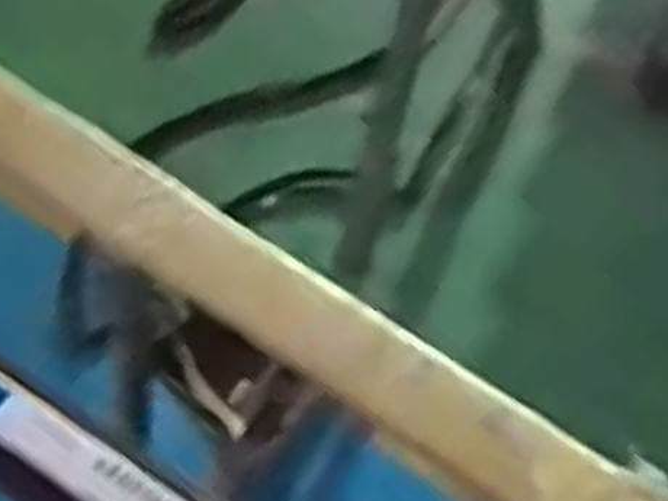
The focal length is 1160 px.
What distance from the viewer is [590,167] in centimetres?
174.0

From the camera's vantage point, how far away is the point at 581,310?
1.750 metres

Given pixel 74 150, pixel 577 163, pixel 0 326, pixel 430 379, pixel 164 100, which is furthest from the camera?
pixel 164 100

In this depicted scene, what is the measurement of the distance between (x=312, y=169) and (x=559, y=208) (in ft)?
1.229

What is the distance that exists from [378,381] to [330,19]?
1.341 metres

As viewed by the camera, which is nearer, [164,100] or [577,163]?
[577,163]

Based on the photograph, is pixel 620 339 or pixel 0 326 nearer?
pixel 0 326

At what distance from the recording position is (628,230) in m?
1.752

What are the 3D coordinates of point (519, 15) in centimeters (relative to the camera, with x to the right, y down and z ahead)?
(28.2, -35.8, 178.1)

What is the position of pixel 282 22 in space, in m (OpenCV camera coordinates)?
(-0.087, -0.383, 1.958)

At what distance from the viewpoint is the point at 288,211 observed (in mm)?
1741

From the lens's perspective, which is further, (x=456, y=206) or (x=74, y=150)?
(x=456, y=206)

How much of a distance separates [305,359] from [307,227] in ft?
3.216

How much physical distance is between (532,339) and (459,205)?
0.230 m

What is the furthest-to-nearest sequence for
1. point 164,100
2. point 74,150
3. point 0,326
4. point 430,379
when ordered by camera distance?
point 164,100, point 0,326, point 74,150, point 430,379

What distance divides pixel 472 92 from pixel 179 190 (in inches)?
42.93

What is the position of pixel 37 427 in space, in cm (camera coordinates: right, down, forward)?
(-16.5, 9.8, 63.9)

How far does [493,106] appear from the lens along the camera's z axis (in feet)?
5.963

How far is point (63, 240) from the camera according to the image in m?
0.857

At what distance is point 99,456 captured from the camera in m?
0.632

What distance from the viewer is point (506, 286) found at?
1.750 m

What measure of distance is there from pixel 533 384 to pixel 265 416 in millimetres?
802

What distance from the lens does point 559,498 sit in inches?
26.68
